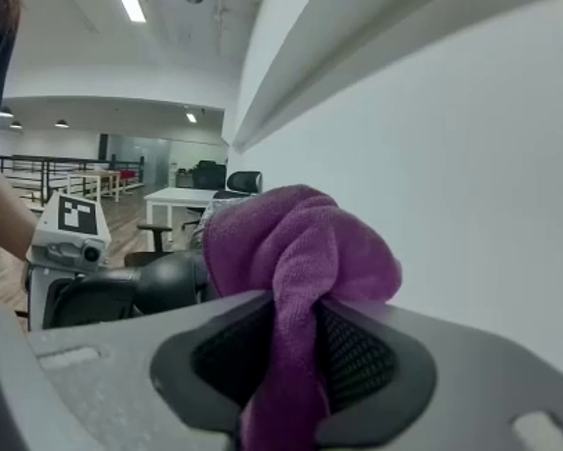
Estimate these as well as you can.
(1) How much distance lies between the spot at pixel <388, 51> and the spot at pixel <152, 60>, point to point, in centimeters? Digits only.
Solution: 351.8
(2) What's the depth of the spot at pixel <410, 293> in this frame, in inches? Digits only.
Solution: 10.3
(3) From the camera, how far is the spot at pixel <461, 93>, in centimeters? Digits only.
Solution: 16.1
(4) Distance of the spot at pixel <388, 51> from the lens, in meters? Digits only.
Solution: 0.254
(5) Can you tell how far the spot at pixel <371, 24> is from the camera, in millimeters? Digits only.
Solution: 271
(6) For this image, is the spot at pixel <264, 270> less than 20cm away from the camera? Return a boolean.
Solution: True
